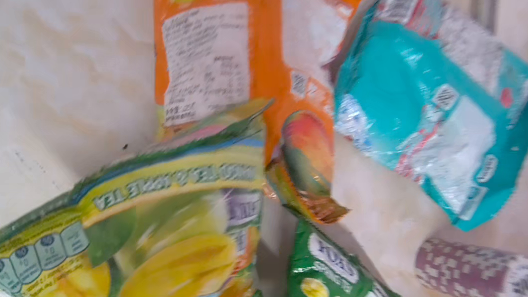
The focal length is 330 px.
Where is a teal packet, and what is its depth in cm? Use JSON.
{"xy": [435, 119], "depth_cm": 22.5}
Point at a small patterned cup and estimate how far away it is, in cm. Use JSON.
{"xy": [476, 275], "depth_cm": 22.3}
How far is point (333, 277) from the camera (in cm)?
18.7
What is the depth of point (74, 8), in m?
0.193
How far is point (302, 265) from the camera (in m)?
0.184
